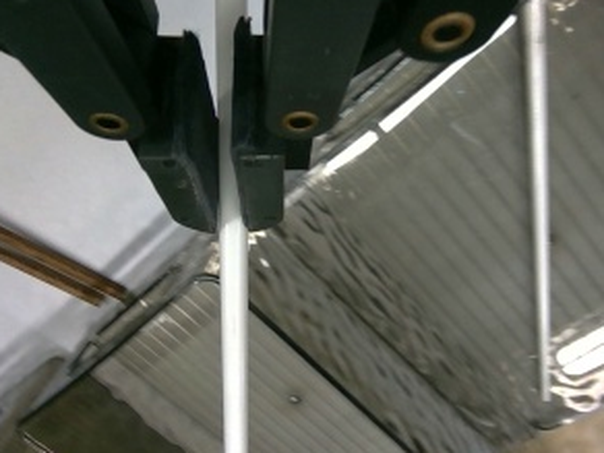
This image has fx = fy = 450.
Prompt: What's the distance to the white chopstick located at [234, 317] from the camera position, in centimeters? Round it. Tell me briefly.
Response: It's about 10 cm away.

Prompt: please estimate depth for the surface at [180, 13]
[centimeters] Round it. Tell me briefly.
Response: About 20 cm.

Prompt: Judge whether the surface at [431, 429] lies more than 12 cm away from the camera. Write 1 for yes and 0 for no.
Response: 1

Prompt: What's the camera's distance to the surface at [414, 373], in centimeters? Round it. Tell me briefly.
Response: About 28 cm.

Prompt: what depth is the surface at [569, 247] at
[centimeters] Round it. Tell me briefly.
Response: Maybe 25 cm.

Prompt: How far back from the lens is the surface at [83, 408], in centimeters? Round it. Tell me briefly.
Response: Somewhere near 26 cm.

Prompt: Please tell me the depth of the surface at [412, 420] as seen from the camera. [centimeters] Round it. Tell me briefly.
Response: Maybe 24 cm.

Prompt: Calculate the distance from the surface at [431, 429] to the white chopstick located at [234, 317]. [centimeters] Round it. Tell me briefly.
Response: I'd say 20 cm.

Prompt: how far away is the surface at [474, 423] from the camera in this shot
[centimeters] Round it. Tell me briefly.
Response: Around 30 cm.

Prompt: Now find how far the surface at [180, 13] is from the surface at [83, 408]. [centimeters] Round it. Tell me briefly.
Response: They're about 23 cm apart.

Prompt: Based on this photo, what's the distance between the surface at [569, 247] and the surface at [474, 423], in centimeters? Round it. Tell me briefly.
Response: It comes to 13 cm.

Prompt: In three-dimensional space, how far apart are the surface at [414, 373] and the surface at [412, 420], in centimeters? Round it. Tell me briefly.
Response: Best guess: 5 cm.

